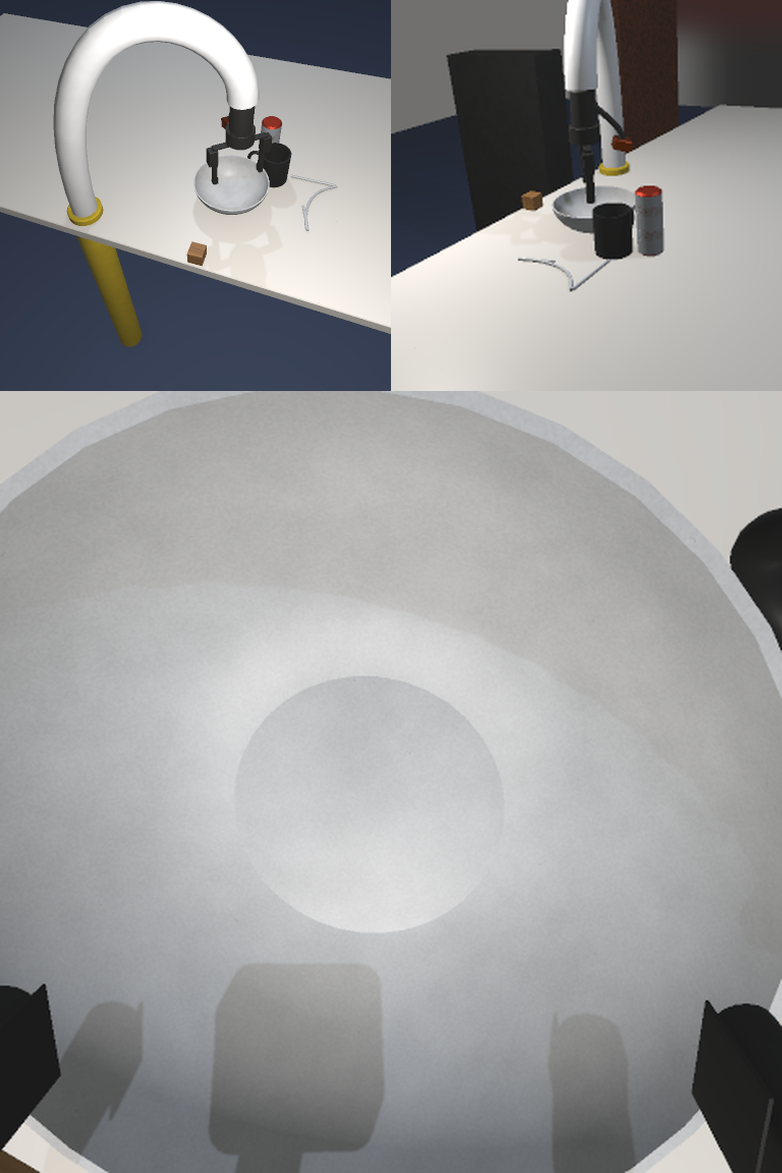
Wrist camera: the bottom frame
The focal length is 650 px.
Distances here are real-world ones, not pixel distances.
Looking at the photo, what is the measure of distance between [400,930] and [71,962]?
90mm

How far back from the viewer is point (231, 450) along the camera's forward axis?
12.6cm

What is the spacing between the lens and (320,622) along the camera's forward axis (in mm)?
170

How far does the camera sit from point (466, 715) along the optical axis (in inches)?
6.96

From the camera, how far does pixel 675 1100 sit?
148 millimetres

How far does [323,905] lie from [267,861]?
21 mm

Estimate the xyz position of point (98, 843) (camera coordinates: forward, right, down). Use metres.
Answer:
(0.180, -0.079, 0.017)

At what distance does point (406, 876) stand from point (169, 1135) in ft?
0.30

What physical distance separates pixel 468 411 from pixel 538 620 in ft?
0.19

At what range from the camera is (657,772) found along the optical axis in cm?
15.7

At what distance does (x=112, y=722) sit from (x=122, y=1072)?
3.65 inches

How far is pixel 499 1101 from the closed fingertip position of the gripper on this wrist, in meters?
0.09

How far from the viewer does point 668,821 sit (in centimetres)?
15.8

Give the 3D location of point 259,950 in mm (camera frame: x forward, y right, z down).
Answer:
(200, -40, 51)

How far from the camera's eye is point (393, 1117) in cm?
18.4

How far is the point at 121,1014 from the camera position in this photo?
0.595 ft

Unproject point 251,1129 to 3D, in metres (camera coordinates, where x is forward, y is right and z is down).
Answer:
(0.181, -0.038, 0.096)

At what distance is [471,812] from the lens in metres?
0.18
